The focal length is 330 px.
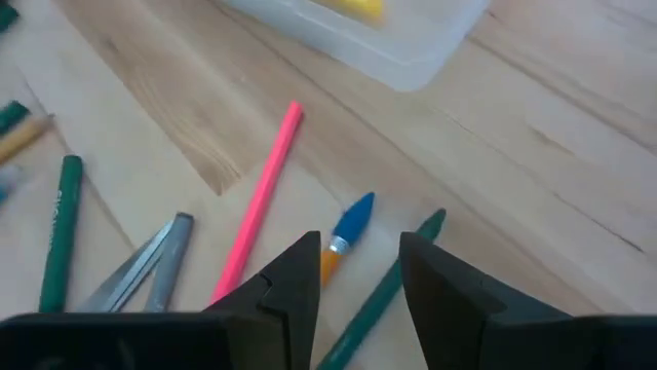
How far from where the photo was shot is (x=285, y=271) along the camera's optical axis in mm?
76

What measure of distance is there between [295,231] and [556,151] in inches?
4.97

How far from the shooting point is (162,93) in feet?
0.627

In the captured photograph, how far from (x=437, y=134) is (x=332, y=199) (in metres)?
0.061

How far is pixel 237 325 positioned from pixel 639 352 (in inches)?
1.73

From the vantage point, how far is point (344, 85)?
181 mm

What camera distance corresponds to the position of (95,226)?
161mm

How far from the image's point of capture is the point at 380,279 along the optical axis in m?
0.138

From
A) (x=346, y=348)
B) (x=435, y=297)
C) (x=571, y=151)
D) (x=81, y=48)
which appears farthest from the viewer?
(x=81, y=48)

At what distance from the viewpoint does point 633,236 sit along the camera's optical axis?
0.135 m

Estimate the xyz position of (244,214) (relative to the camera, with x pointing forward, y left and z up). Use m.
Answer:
(0.156, 0.039, -0.012)

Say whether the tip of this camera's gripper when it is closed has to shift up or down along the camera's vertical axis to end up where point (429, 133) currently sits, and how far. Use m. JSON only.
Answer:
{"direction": "up", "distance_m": 0.045}

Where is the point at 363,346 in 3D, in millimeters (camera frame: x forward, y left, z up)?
(129, -13, -61)

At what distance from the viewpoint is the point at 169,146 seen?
0.176m

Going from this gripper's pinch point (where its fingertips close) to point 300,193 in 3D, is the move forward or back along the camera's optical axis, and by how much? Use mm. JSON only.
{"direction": "forward", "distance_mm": 48}

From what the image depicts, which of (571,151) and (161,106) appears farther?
(161,106)

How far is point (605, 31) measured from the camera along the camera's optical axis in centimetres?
17.9

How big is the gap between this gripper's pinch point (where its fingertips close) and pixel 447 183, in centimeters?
6.4

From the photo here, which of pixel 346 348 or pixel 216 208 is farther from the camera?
pixel 216 208

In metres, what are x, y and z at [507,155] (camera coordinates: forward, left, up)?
(0.155, -0.083, 0.015)

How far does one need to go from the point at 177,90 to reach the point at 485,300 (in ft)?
0.622

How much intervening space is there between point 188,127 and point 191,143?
0.034ft

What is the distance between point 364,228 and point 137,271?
0.103 meters

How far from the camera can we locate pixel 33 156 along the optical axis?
182mm

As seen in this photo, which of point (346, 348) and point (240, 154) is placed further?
point (240, 154)

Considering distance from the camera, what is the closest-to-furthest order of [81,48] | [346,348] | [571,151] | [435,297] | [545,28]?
[435,297], [346,348], [571,151], [545,28], [81,48]

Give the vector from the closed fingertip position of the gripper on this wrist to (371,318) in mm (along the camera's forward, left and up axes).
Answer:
(20, -5, -32)
